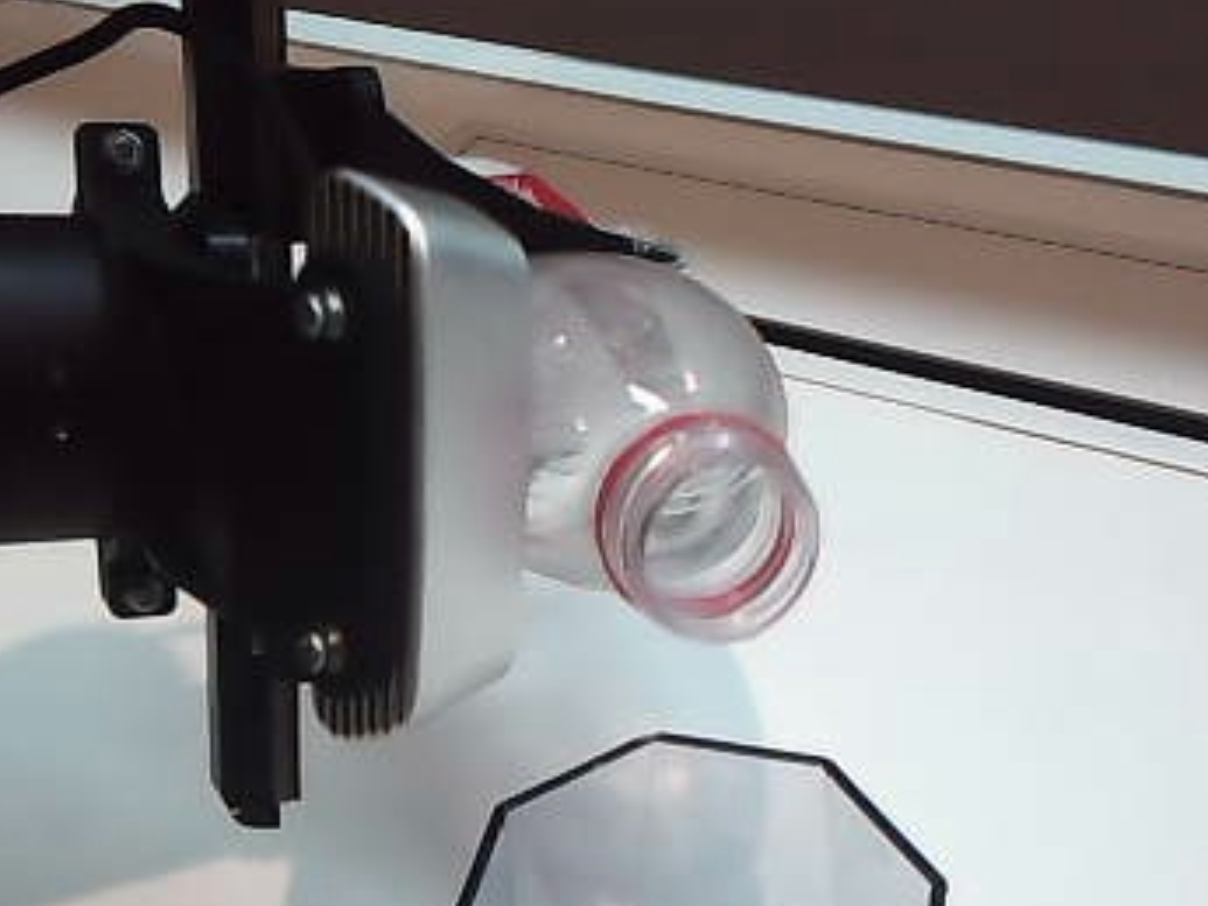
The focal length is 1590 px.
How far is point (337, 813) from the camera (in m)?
0.412
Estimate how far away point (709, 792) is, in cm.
28.6
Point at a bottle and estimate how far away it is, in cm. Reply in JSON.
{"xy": [670, 501], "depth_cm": 23.6}
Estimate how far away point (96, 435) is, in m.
0.269
